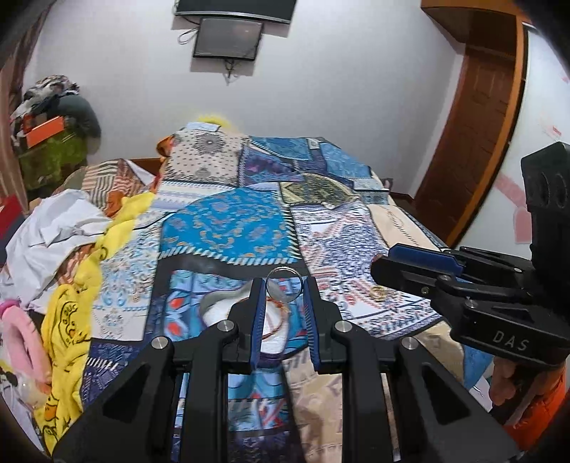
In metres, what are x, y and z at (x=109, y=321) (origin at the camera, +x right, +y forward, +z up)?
(-0.246, 0.211, -0.129)

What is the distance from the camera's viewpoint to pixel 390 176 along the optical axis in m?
1.997

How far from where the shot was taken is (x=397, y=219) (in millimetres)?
493

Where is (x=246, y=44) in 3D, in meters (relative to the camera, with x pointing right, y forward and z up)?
(-0.238, 0.961, 1.126)

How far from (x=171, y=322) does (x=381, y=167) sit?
2.106 metres

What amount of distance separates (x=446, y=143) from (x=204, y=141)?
2.149 metres

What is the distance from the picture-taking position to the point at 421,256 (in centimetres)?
13.4

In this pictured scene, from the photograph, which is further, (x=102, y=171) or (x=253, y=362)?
(x=102, y=171)

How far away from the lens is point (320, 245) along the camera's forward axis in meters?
0.357

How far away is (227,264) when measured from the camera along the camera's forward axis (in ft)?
0.988

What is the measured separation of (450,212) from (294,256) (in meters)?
1.900

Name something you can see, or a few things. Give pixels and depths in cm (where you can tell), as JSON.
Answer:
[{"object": "plain silver ring", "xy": [285, 272]}, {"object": "patchwork blue bedspread", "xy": [228, 228], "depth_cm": 35.8}, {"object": "small gold ring", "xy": [378, 293]}, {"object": "white dish", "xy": [217, 313], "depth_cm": 21.2}, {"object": "wooden door", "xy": [474, 135]}]

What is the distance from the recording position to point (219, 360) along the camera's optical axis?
6.1 centimetres

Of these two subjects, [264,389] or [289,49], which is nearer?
[264,389]

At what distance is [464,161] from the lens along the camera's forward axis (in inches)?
54.02

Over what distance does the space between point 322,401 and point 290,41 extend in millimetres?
1663

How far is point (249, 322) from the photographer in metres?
0.082

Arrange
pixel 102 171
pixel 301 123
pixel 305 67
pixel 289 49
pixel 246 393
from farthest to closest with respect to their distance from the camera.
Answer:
pixel 301 123 > pixel 305 67 > pixel 289 49 > pixel 102 171 > pixel 246 393
